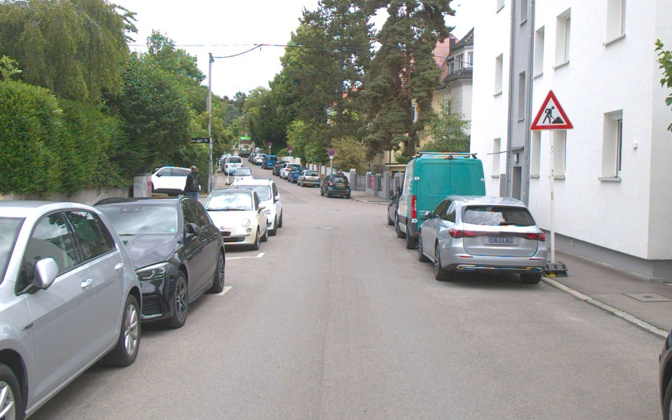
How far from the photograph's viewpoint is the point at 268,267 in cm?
1420

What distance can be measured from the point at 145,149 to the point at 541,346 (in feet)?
62.3

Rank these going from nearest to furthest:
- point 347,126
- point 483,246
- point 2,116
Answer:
point 483,246 < point 2,116 < point 347,126

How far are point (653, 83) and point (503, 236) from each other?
12.8 ft

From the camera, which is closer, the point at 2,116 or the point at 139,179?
the point at 2,116

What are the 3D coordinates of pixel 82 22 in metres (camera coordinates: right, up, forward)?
(-6.67, 4.70, 18.68)

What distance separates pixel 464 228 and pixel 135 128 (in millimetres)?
14149

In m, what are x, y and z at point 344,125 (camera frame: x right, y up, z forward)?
(0.87, 7.87, 67.98)

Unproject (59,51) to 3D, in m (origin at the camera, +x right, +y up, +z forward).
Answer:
(-6.91, 3.77, 17.76)

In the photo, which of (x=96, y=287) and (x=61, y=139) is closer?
(x=96, y=287)

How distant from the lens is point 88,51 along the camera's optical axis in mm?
18555

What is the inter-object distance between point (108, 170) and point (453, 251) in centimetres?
1312

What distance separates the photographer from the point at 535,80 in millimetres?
19765

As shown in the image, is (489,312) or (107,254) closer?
(107,254)

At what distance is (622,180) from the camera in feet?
44.7

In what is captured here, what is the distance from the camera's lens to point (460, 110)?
157 feet

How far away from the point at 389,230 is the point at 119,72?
1030 cm

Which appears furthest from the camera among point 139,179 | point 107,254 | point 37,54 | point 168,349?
point 139,179

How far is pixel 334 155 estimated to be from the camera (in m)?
58.7

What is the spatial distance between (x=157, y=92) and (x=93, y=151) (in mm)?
4192

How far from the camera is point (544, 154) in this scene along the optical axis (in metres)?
18.8

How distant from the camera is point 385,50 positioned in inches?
1884

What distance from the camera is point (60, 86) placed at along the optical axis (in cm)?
1823
